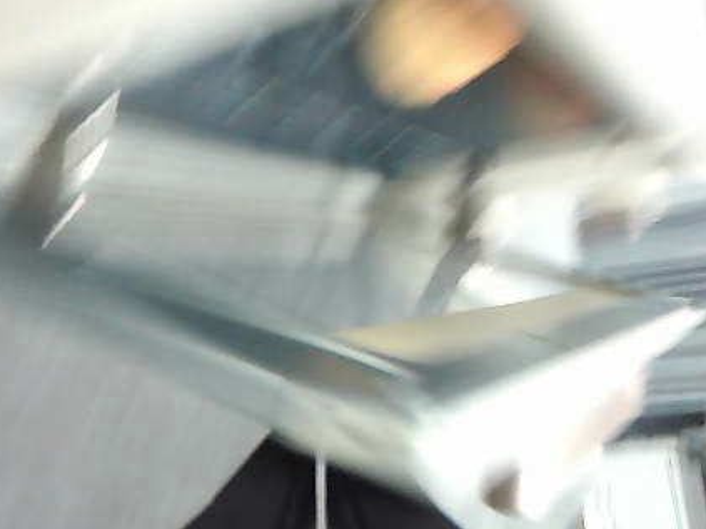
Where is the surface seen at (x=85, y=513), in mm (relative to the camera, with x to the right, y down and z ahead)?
(-96, 89, 272)

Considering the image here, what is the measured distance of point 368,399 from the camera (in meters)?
0.094

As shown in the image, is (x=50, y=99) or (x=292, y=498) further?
(x=50, y=99)

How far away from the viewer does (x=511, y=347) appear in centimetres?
14.0

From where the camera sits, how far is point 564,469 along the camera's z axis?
0.202 metres

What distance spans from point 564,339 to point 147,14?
0.330 feet

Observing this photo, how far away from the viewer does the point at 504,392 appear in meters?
0.112

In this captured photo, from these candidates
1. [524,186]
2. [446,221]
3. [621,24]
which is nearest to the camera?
[621,24]

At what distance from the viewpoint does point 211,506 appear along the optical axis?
0.088 m

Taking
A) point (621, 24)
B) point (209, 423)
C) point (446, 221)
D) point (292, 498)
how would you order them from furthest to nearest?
1. point (446, 221)
2. point (209, 423)
3. point (621, 24)
4. point (292, 498)

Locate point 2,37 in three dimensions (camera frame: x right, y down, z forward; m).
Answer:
(-0.060, -0.039, 0.127)

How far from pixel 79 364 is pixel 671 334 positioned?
7.87 inches

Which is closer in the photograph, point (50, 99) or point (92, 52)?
point (92, 52)

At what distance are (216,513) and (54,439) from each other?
202 millimetres

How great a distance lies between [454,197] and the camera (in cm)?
40.3

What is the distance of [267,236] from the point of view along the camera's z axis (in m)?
0.386

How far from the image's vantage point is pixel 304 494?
9.5 cm

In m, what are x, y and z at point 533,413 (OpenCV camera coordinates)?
(0.028, 0.023, 0.122)

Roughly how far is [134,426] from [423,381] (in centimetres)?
21.6

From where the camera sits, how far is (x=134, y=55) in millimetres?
128

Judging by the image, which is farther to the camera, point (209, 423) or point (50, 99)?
point (209, 423)

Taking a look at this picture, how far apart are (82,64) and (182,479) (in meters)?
0.225

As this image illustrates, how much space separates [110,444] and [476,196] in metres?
0.212
